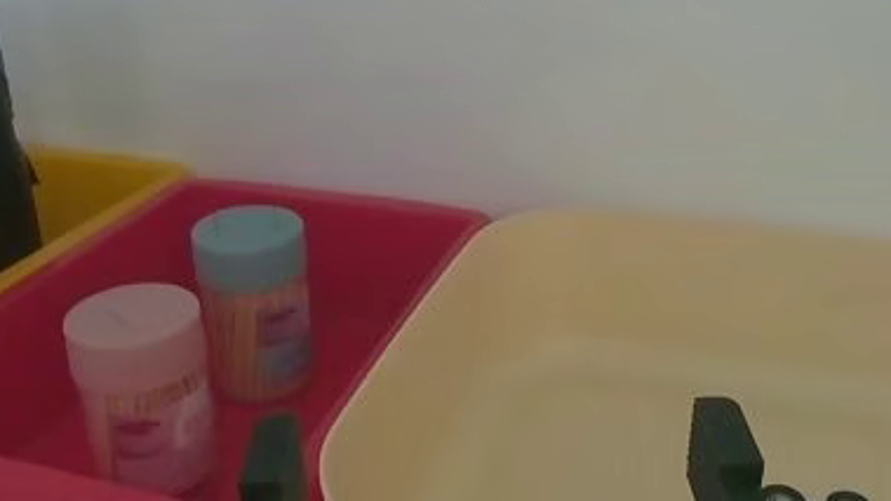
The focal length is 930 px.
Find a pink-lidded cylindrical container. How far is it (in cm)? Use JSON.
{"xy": [135, 337], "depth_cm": 32.7}
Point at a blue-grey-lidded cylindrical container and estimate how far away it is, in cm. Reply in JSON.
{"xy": [250, 248], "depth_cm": 39.4}
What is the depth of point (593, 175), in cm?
45.4
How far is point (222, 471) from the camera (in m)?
0.38
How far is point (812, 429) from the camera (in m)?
0.41
